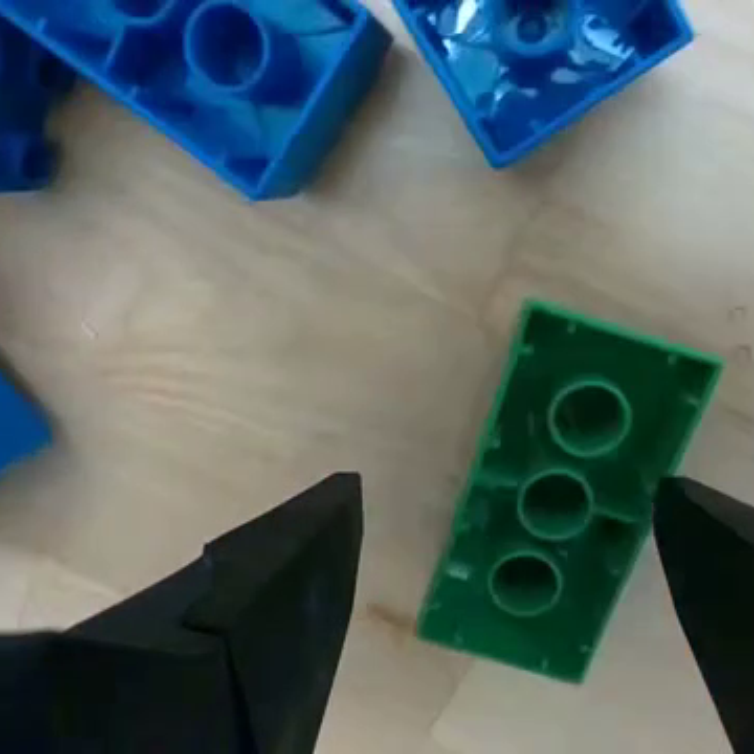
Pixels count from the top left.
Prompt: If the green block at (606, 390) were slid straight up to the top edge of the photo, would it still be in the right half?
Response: Yes.

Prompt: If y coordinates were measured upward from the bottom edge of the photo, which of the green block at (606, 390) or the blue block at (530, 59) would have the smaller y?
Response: The green block.

